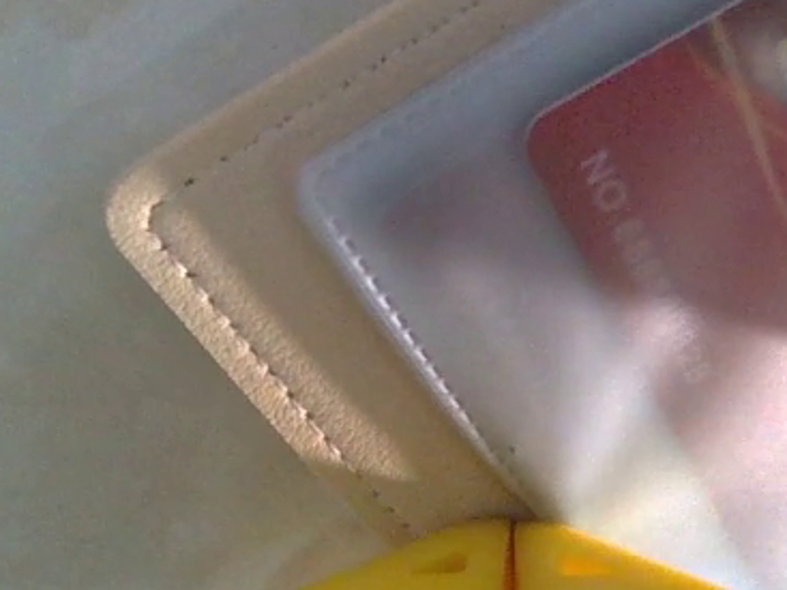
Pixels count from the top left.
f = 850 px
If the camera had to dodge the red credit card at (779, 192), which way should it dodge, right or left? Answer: left
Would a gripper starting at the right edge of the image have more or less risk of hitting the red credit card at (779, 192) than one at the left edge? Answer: more
